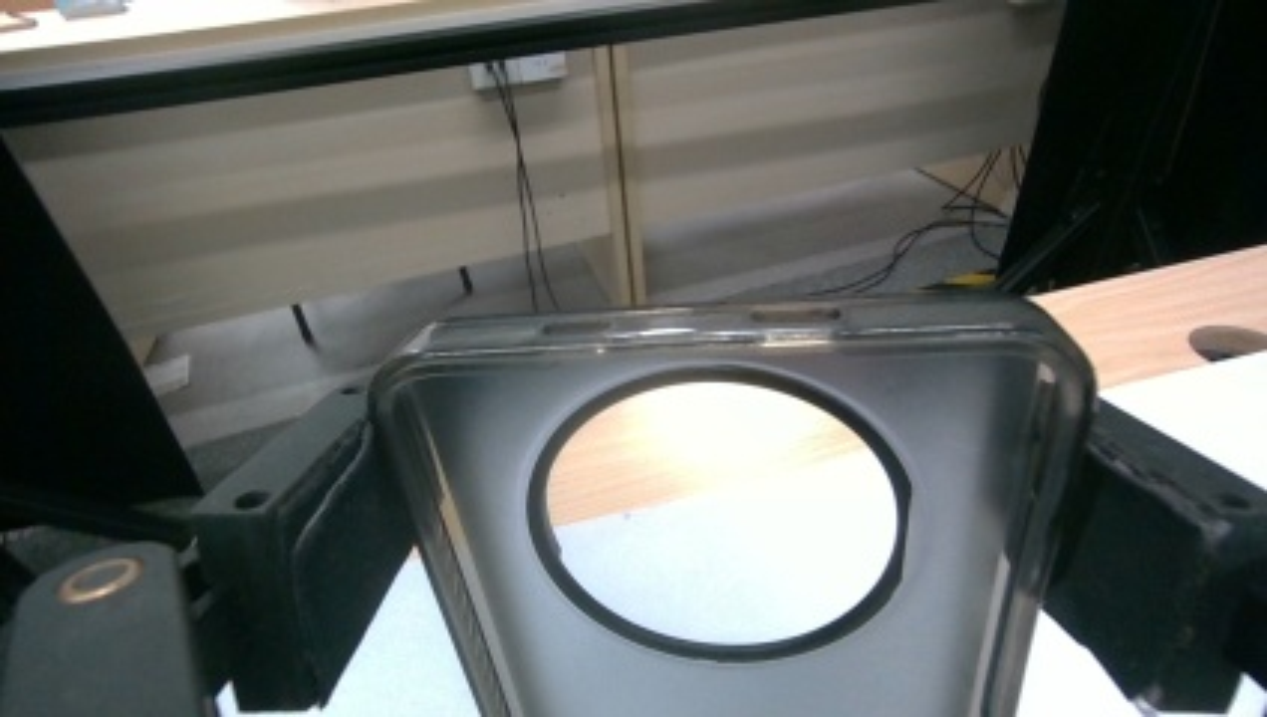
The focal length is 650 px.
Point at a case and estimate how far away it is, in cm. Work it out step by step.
Position in the image: (951, 374)
Endpoints: (418, 524), (1063, 500)
Size in the image = √((1063 - 418)² + (524 - 500)²) = 645 px
Actual size ≈ 7.5 cm
Distance from the camera = focal length × actual size / size in the image = 650 × 7.5 / 645 = 7.6 cm
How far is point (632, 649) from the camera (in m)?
0.088
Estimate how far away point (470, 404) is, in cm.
7.6
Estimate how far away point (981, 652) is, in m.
0.083
